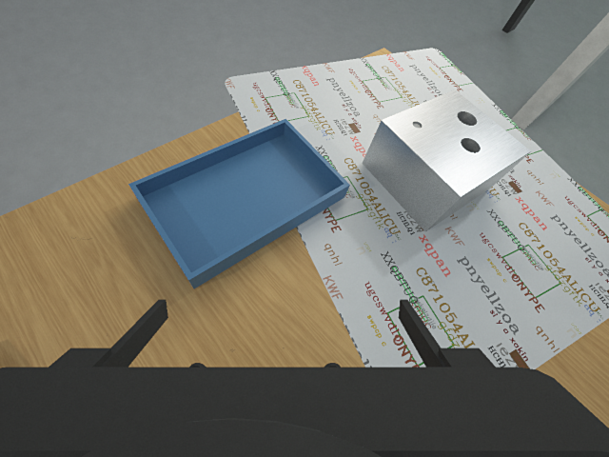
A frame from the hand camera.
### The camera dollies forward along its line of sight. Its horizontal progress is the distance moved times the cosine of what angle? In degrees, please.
59

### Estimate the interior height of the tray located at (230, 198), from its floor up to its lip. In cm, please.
2

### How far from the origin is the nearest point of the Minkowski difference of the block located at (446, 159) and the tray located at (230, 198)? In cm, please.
6

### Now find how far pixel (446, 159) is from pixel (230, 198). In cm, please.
25

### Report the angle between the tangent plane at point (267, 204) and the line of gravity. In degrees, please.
90

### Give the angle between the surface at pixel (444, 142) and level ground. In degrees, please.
0

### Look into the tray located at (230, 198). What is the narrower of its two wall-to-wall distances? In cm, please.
12

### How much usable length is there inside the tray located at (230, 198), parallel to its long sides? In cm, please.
19

